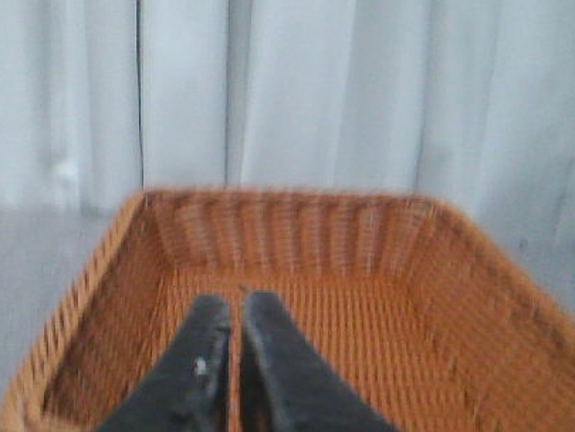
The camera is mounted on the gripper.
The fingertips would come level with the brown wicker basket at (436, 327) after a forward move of 27.3cm.
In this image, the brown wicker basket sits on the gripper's right.
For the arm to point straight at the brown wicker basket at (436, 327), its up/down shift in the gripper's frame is 16.5cm down.
